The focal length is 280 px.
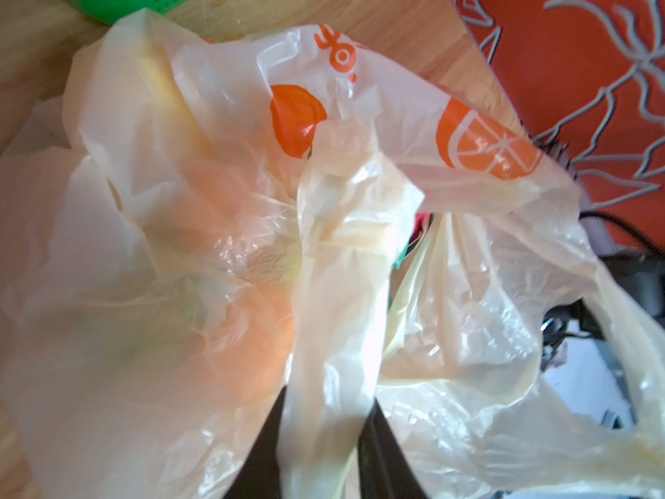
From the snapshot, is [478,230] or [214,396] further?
[478,230]

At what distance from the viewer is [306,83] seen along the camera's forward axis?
0.443 feet

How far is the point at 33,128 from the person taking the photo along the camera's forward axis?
0.575 ft

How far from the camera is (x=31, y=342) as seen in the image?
0.109 m

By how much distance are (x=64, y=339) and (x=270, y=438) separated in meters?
0.103

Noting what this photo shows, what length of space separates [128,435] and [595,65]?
2.250ft

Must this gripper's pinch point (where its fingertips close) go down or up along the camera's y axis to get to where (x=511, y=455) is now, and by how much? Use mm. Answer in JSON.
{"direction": "down", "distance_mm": 88}

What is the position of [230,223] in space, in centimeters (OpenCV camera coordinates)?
(-5.3, -1.3, 14.3)

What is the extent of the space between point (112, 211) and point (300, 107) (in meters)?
0.095

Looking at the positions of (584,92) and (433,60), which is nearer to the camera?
(433,60)

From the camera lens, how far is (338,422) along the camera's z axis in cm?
7.3

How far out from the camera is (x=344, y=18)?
0.312 m

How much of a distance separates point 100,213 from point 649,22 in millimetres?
653

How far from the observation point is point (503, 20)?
18.37 inches

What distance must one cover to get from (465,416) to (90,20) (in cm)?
38.9

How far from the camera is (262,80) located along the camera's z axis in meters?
0.132

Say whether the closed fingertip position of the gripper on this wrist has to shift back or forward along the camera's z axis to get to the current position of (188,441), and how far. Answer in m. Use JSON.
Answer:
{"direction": "forward", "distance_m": 0.027}

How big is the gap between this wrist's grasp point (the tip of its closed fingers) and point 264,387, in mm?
51

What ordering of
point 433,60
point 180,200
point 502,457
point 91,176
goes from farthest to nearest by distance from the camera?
point 433,60
point 502,457
point 180,200
point 91,176

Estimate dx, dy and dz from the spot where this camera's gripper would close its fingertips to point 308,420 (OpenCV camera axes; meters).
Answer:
(-0.003, -0.007, -0.023)

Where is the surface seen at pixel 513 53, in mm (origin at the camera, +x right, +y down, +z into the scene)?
(318, -322, 488)

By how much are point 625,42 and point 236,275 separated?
61.6 cm

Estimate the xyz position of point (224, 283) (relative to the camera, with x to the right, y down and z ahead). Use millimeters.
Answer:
(-55, 16, 141)

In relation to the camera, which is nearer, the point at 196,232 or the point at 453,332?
the point at 196,232

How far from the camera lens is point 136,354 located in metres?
0.122

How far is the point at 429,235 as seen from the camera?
0.239m

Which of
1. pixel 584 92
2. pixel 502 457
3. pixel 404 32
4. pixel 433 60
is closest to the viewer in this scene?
pixel 502 457
